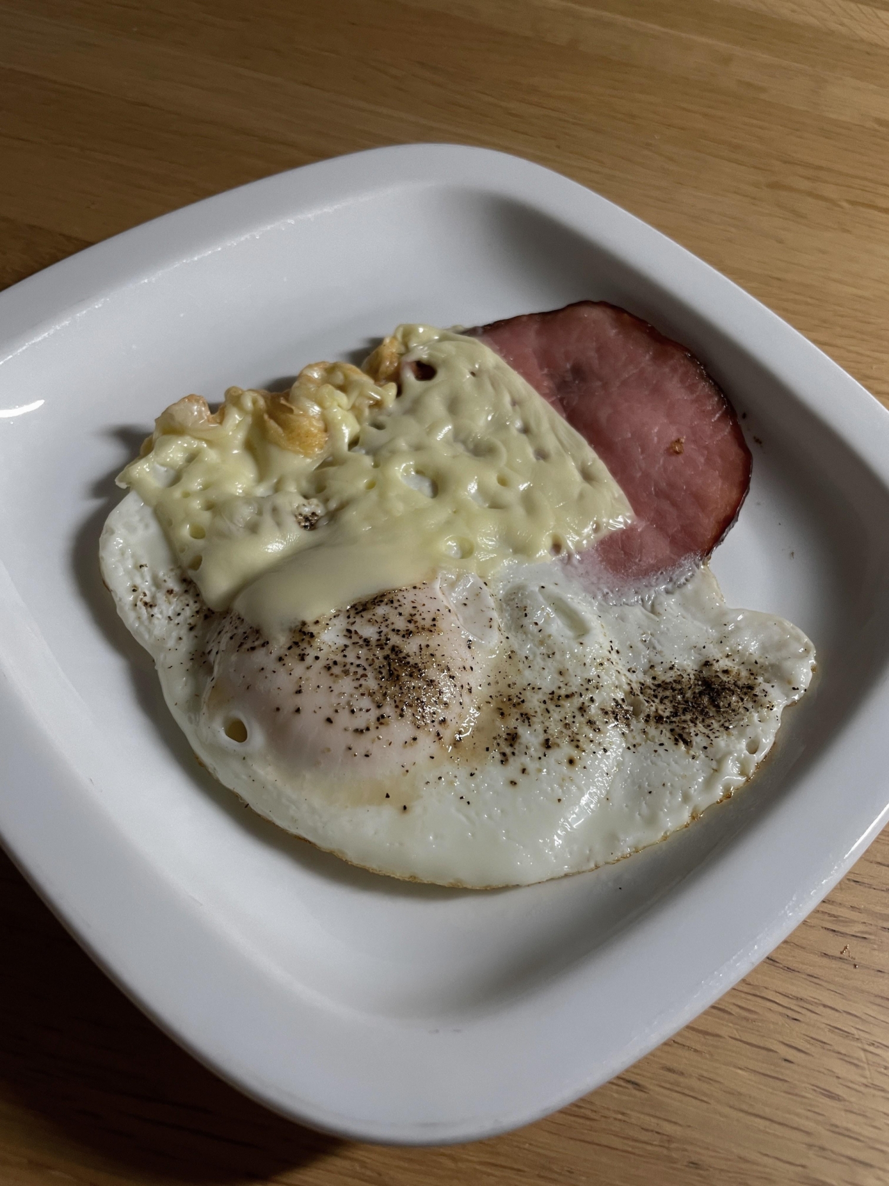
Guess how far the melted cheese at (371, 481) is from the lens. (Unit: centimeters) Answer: Roughly 24.7 centimeters.
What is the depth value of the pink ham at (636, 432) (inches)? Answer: Depth: 10.7 inches.
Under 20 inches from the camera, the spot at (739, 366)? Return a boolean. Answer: True
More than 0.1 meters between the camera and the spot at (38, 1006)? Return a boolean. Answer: True
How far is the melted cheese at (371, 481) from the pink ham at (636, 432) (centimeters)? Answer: Just about 6.3 centimeters.
